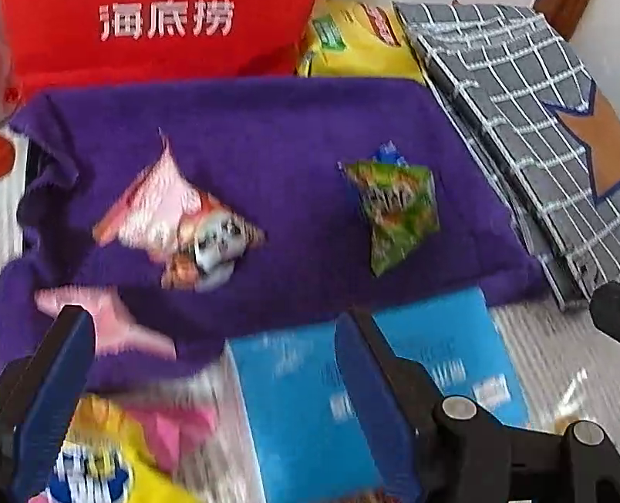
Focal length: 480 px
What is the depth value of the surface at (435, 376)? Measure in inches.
9.1 in

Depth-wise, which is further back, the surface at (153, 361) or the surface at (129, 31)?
the surface at (129, 31)

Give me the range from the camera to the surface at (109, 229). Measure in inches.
9.4 in

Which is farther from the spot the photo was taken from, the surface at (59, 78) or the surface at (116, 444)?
the surface at (59, 78)

